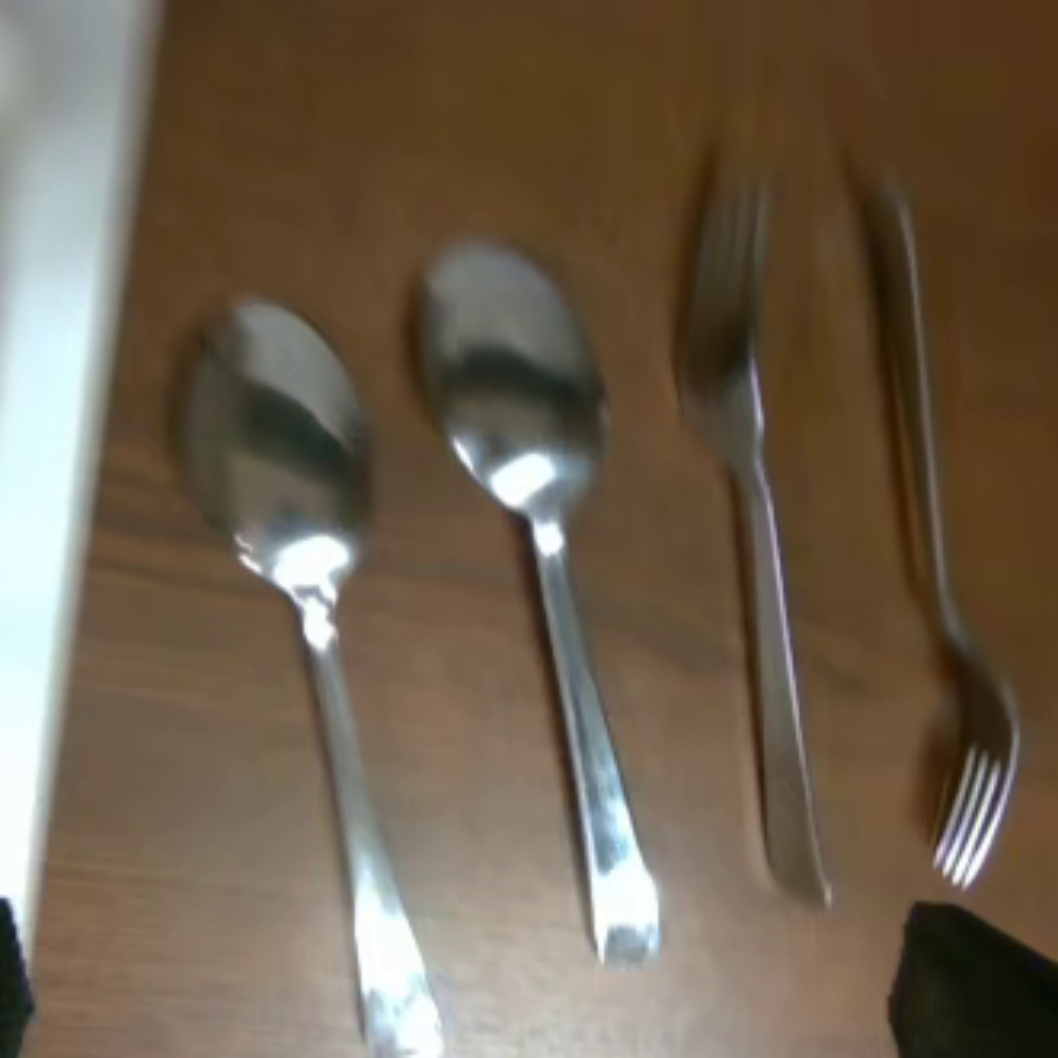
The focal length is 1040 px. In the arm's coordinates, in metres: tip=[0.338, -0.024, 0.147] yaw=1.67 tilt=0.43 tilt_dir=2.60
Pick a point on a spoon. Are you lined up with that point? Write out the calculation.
Spoon: at (276, 420)
Where the gripper would land: (274, 664)
Gap right in the image ≈ 0.001 m
Gap up in the image ≈ 0.056 m
Image right, in the arm's axes = (cos(yaw), sin(yaw)) = (cos(1.67), sin(1.67)) = (-0.099, 0.995)
Image up, in the arm's axes = (-sin(yaw), cos(yaw)) = (-0.995, -0.099)
Move = gap right * image right + gap up * image up = 0.001 * (-0.099, 0.995) + 0.056 * (-0.995, -0.099) = (-0.056, -0.005) m
Goal = tip + move = (0.338, -0.024) + (-0.056, -0.005) = (0.282, -0.029) m
Distance to move = sqrt((-0.056)^2 + (-0.005)^2) = 0.056 m
Lined up (within 0.02 m)? 0.056 >= 0.02, so no
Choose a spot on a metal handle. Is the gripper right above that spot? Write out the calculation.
Metal handle: at (397, 1005)
Where the gripper would land: (274, 664)
Gap right in the image ≈ 0.029 m
Gap up in the image ≈ -0.088 m
Image right, in the arm's axes = (cos(yaw), sin(yaw)) = (cos(1.67), sin(1.67)) = (-0.099, 0.995)
Image up, in the arm's axes = (-sin(yaw), cos(yaw)) = (-0.995, -0.099)
Move = gap right * image right + gap up * image up = 0.029 * (-0.099, 0.995) + (-0.088) * (-0.995, -0.099) = (0.085, 0.038) m
Goal = tip + move = (0.338, -0.024) + (0.085, 0.038) = (0.423, 0.014) m
Distance to move = sqrt(0.085^2 + 0.038^2) = 0.093 m
Lined up (within 0.02 m)? 0.093 >= 0.02, so no
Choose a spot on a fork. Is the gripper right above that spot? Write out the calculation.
Fork: at (986, 771)
Where the gripper would land: (274, 664)
Gap right in the image ≈ 0.203 m
Gap up in the image ≈ -0.040 m
Image right, in the arm's axes = (cos(yaw), sin(yaw)) = (cos(1.67), sin(1.67)) = (-0.099, 0.995)
Image up, in the arm's axes = (-sin(yaw), cos(yaw)) = (-0.995, -0.099)
Move = gap right * image right + gap up * image up = 0.203 * (-0.099, 0.995) + (-0.040) * (-0.995, -0.099) = (0.020, 0.206) m
Goal = tip + move = (0.338, -0.024) + (0.020, 0.206) = (0.358, 0.182) m
Distance to move = sqrt(0.020^2 + 0.206^2) = 0.207 m
Lined up (within 0.02 m)? 0.207 >= 0.02, so no
